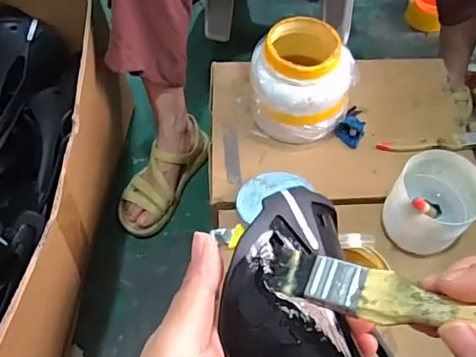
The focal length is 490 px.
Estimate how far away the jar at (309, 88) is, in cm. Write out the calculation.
Opposite edges: (302, 16), (302, 144)
True size ≈ 17.0 cm
Size in the image = 144 − 16 = 128 px
Depth = focal length × true size ÷ size in the image = 490 × 17.0 ÷ 128 = 65.1 cm
